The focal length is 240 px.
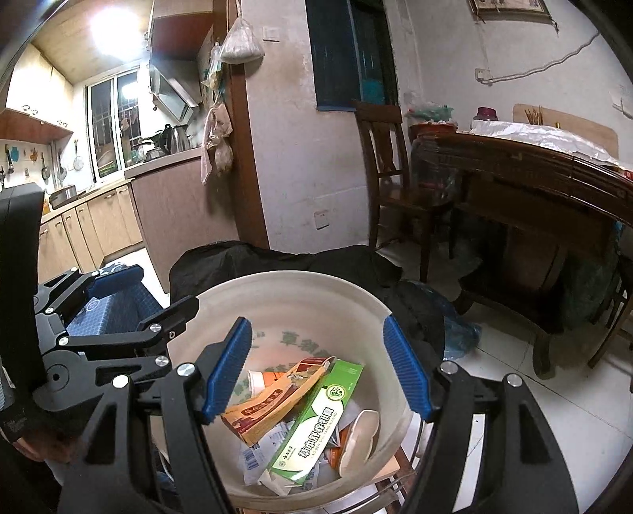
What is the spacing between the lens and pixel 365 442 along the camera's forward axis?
21.8cm

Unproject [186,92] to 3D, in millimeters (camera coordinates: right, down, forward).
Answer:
(-967, -1228, 1252)

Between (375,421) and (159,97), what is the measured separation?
2760mm

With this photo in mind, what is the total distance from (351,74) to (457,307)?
138.4 cm

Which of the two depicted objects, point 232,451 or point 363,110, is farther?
point 363,110

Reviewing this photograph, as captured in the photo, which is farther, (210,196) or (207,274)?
(210,196)

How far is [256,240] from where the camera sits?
3.683 feet

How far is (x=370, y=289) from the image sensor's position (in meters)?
0.951

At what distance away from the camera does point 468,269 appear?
3.876 ft

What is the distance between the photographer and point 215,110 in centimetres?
84.5

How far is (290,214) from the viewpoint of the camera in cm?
114.6

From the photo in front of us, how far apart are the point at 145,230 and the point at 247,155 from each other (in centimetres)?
65.4

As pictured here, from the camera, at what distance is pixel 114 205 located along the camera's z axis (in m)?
1.863

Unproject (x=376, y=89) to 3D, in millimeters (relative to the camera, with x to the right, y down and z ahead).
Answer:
(419, -1262, 1422)

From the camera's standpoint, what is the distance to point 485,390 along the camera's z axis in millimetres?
65

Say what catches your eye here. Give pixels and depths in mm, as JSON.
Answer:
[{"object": "bin", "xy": [296, 276], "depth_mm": 285}, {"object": "blue plastic bag", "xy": [458, 328], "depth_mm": 752}, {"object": "orange-red box", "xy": [269, 407], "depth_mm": 246}, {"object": "green box", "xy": [316, 427], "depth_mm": 209}]

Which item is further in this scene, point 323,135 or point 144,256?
point 144,256

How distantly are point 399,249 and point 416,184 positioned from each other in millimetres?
455
